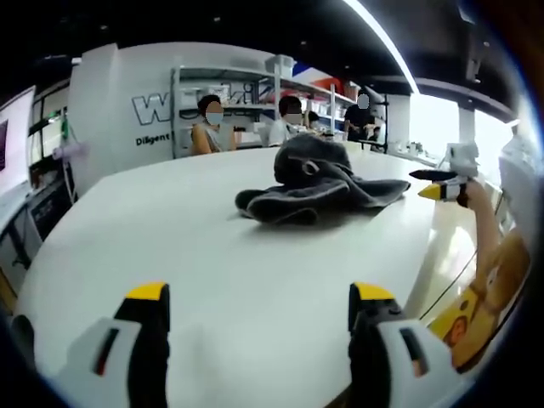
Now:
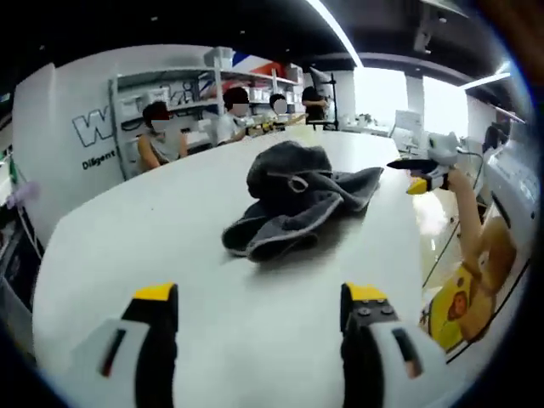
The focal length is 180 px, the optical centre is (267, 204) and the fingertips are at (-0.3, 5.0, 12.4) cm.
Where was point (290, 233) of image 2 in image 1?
[287, 197]
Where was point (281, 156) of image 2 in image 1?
[301, 143]
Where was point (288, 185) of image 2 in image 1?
[302, 168]
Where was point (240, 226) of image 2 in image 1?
[252, 191]
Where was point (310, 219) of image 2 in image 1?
[311, 193]
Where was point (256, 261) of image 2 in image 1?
[257, 219]
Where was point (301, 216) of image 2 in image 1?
[304, 190]
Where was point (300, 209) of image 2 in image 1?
[305, 186]
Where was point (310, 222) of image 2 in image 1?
[310, 194]
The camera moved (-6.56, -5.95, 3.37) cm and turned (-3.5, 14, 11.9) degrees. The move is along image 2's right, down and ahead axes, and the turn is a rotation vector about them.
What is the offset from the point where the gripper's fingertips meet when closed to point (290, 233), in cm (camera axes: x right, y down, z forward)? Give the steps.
In image 1: (287, 197)
Lens distortion: small
With the camera's turn undone = (287, 197) rotated by (3.5, -14, -11.9) degrees = (240, 187)
Parallax in x = 240 - 290 = -50 px
Pixels from centre = 240 - 267 = -27 px
Depth = (focal length * move right - pixels from centre * move ahead) / parallax = (180 * (-6.56) - (-27) * 3.37) / (-50) = (-1180.8 - (-90.99)) / (-50) = -1089.81 / (-50) = 21.8 cm
Right of the camera = (x - centre x) * depth / focal length = (290 - 267) * 21.8 / 180 = 2.8 cm
Down from the camera = (y - centre y) * depth / focal length = (233 - 204) * 21.8 / 180 = 3.5 cm
Offset = (right, down, depth) - fingertips = (2.8, 3.5, 21.8) - (-0.3, 5.0, 12.4) = (3.1, -1.5, 9.4) cm
If I closed now, would that point be between the fingertips? no
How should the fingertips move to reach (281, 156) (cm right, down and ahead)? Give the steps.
In image 1: (301, 143)
Lens distortion: small
With the camera's turn undone = (301, 143) rotated by (3.5, -14, -11.9) degrees = (243, 130)
Parallax in x = 243 - 281 = -38 px
Pixels from centre = 243 - 267 = -24 px
Depth = (focal length * move right - pixels from centre * move ahead) / parallax = (180 * (-6.56) - (-24) * 3.37) / (-38) = (-1180.8 - (-80.88)) / (-38) = -1099.92 / (-38) = 28.9 cm
Right of the camera ~ 2.4 cm
Down from the camera ~ -7.8 cm
Offset = (right, down, depth) - fingertips = (2.4, -7.8, 28.9) - (-0.3, 5.0, 12.4) = (2.7, -12.8, 16.5) cm
If I closed now, would that point be between the fingertips? no
